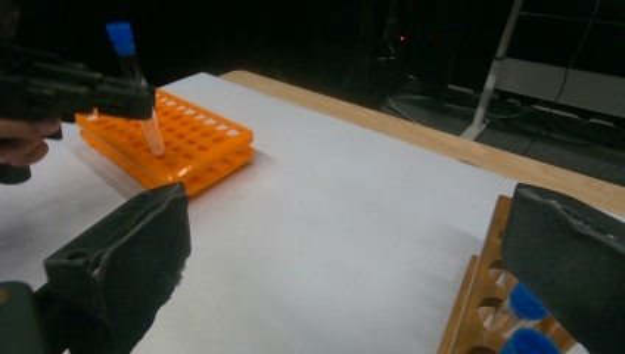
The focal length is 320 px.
the spot at pixel column 367, row 28 camera range (m): 1.482
the spot at pixel column 503, row 300 vs the spot at pixel column 333, row 244 closest: spot at pixel column 503, row 300
the spot at pixel column 274, row 106 depth value (m): 0.543
the spot at pixel column 124, row 226 depth (from camera) (m): 0.065
